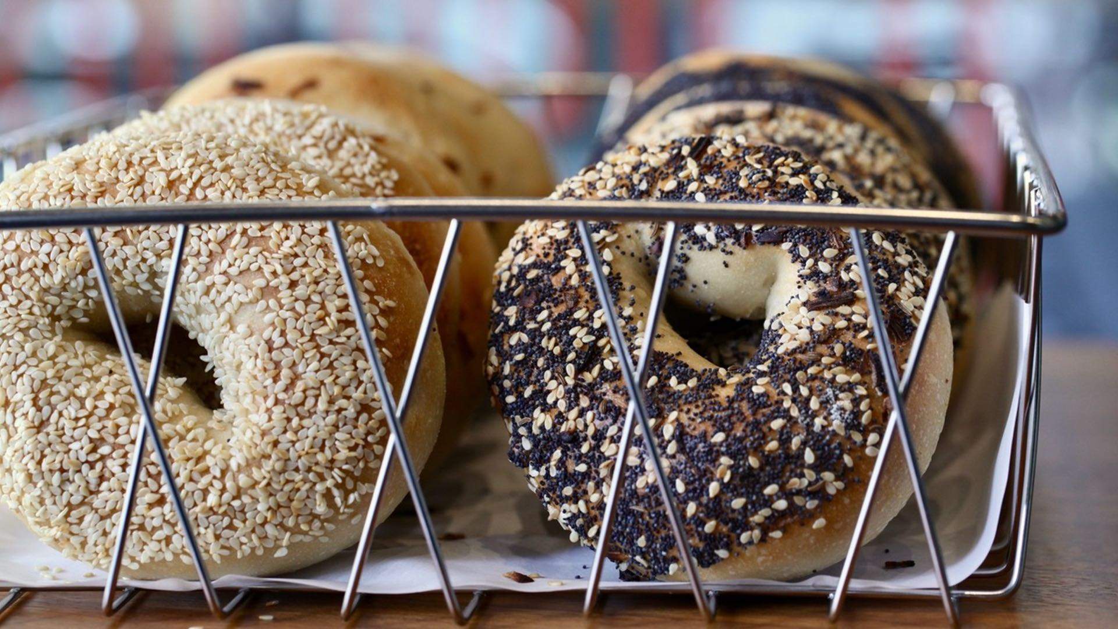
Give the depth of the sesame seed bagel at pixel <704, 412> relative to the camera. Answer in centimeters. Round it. 35 cm.
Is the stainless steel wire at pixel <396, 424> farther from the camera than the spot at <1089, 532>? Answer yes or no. No.
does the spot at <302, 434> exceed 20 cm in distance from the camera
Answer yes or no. Yes.
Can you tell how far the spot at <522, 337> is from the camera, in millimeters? 376 mm.
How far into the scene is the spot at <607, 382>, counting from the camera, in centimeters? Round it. 36 cm.
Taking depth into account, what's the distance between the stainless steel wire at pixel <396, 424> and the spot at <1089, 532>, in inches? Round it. 7 in.
